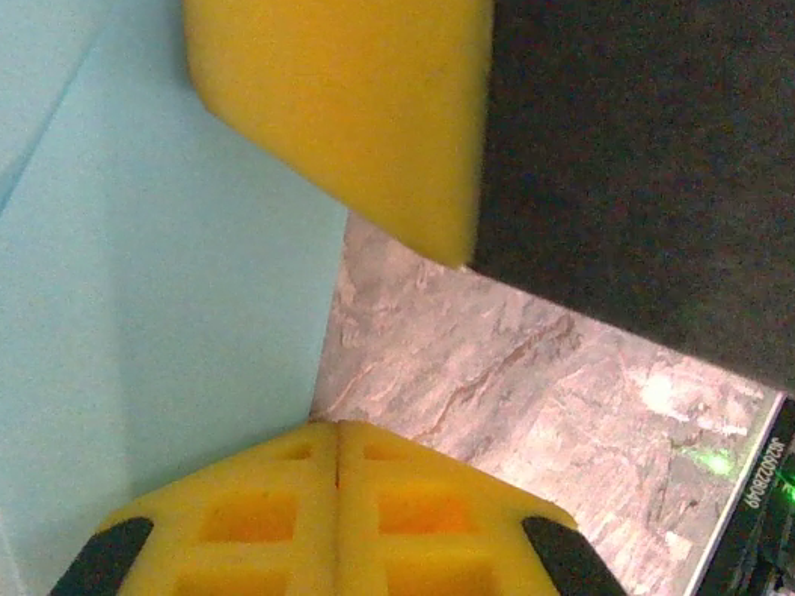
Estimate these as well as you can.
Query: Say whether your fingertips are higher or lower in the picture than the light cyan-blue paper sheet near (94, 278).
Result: lower
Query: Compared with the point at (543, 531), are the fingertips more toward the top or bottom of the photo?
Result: top
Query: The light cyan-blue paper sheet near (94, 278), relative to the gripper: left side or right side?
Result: left
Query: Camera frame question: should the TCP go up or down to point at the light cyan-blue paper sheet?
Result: up
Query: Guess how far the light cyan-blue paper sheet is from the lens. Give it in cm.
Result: approximately 6.5 centimetres
